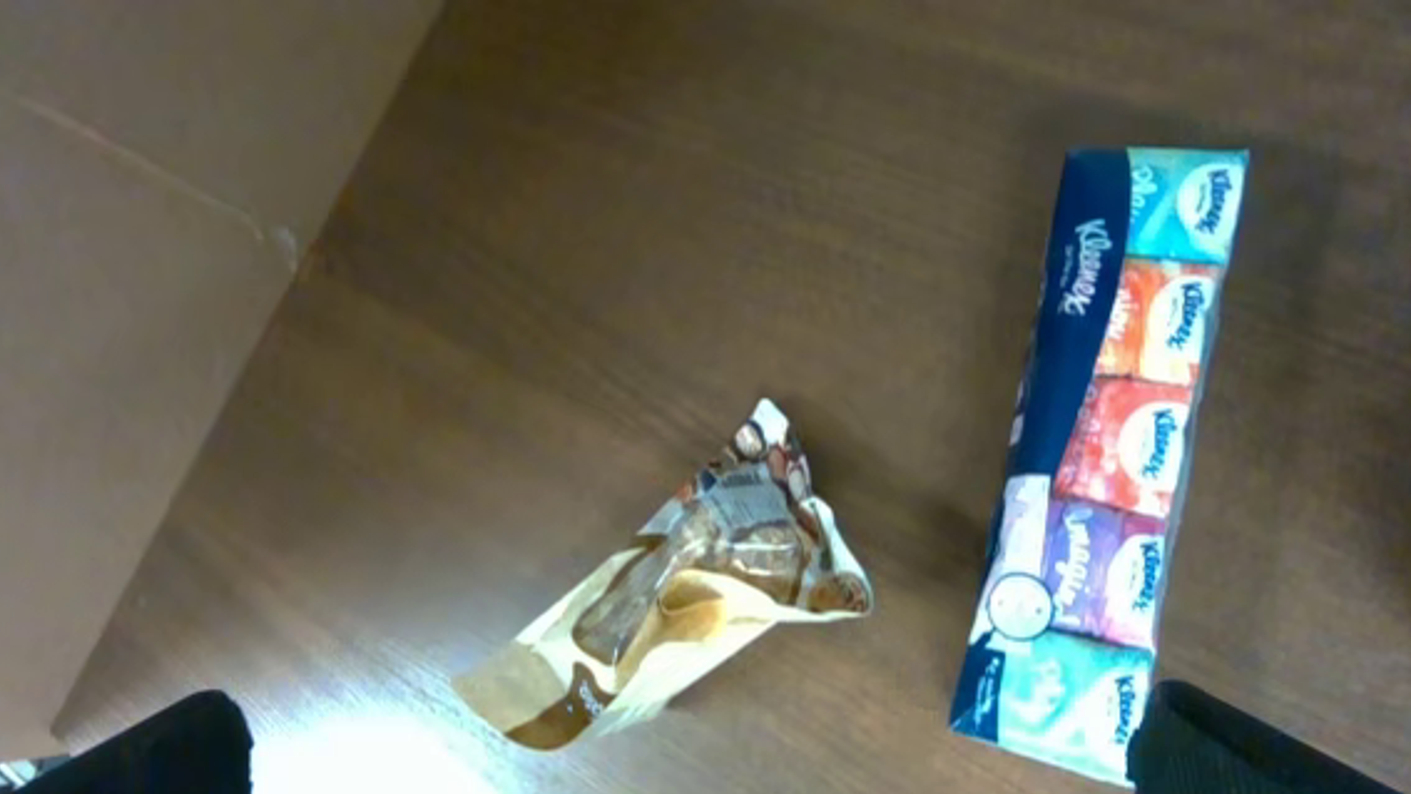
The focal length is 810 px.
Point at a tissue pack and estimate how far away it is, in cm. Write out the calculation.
Position in the image: (1101, 461)
Opposite edges: (1038, 760), (1164, 148)
Size in the image = √((1164 − 1038)² + (760 − 148)²) = 625 px
Actual size ≈ 26.5 cm
Depth = focal length × actual size / size in the image = 810 × 26.5 / 625 = 34.3 cm
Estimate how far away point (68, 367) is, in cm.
47.7
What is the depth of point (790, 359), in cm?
44.5
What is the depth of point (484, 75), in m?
0.556
